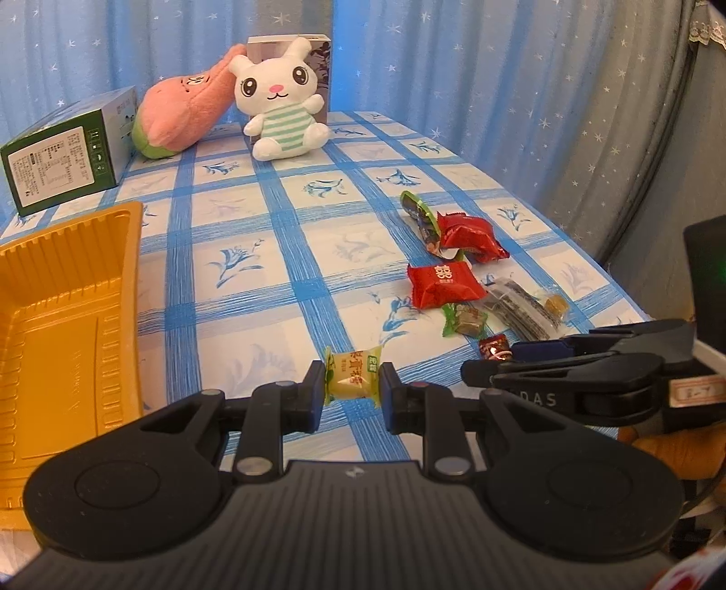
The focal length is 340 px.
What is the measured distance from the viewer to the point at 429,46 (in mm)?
625

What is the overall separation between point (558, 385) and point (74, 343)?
1.126 feet

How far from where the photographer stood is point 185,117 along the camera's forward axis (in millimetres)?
432

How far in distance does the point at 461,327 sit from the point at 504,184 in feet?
2.852

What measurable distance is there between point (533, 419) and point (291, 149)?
1.551 ft

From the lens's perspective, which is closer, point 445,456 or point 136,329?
point 445,456

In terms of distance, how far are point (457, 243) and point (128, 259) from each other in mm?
287

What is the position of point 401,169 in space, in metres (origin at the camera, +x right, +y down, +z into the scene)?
(0.071, -0.176, 0.482)

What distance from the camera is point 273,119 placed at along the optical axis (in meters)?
0.434

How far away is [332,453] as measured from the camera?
0.192 m

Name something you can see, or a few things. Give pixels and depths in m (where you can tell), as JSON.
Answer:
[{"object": "small yellow-green wrapped candy", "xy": [352, 377], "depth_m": 0.147}, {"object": "orange ribbed plastic tray", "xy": [58, 326]}, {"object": "pink plush", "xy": [181, 113], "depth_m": 0.425}, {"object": "green printed carton", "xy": [63, 152]}, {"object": "blue-and-white checked tablecloth", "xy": [290, 254], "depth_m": 0.324}]

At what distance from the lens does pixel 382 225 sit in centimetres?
37.2

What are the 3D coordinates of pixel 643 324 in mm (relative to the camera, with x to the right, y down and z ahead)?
(201, 26, 171)

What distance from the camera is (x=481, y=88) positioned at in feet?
2.252

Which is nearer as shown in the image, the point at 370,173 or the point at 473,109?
the point at 370,173

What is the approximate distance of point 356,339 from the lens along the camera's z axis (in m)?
0.259

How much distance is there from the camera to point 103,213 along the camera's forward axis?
247 mm

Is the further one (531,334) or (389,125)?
(389,125)
